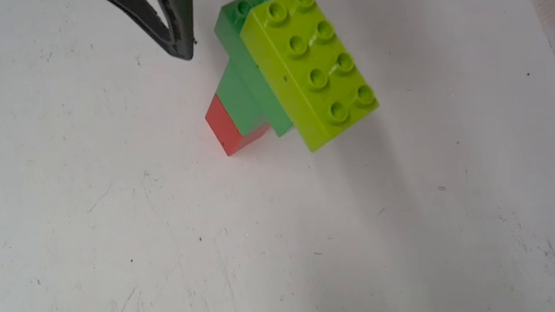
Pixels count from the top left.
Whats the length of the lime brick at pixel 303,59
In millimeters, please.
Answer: Around 62 millimeters, longest side.
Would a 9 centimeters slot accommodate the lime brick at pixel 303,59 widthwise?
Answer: yep
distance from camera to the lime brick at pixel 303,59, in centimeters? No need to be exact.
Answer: The depth is 17 centimeters.
